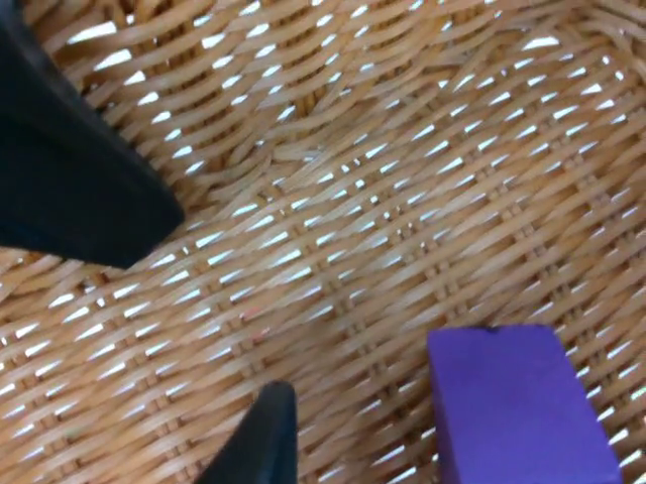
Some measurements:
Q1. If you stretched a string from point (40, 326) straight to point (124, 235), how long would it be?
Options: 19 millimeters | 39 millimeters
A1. 39 millimeters

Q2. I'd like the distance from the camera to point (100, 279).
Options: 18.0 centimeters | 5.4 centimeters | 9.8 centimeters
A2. 18.0 centimeters

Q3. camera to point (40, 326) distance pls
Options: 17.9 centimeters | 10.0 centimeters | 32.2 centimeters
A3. 17.9 centimeters

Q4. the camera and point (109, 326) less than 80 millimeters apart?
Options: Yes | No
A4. No

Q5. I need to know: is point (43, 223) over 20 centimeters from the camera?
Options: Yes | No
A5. No

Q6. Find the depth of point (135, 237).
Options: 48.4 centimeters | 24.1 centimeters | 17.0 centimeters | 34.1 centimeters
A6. 17.0 centimeters

